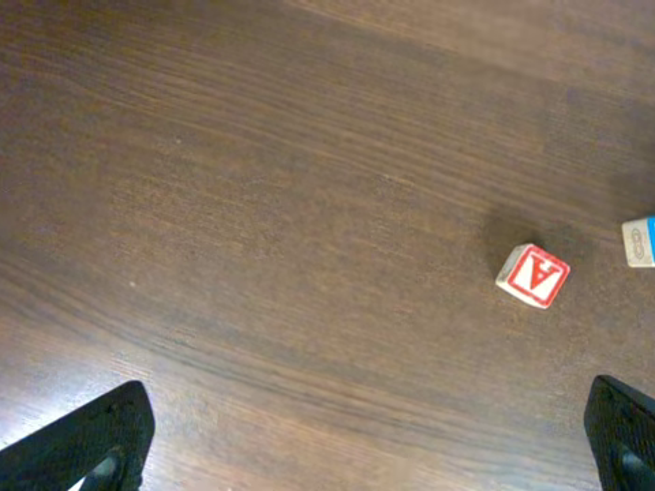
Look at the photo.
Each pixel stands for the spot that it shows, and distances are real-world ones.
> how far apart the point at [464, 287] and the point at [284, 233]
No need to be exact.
About 13 cm, straight-line.
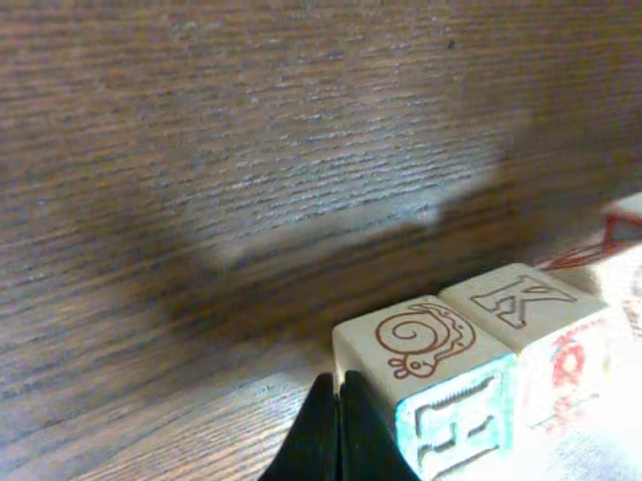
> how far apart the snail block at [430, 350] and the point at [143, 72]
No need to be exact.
About 8 cm, straight-line.
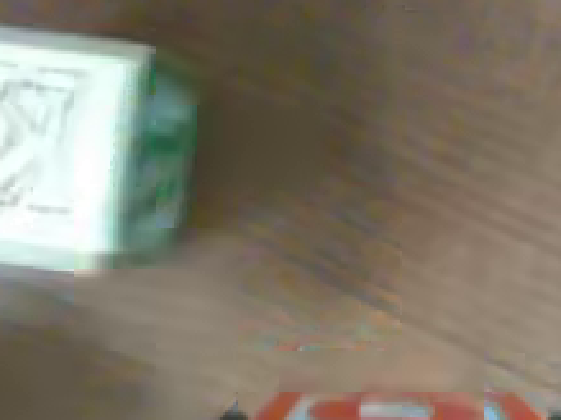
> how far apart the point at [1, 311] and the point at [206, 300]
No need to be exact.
About 4 cm, straight-line.
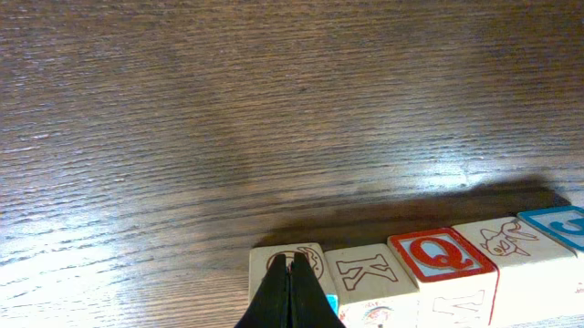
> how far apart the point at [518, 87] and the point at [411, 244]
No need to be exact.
About 8 cm, straight-line.
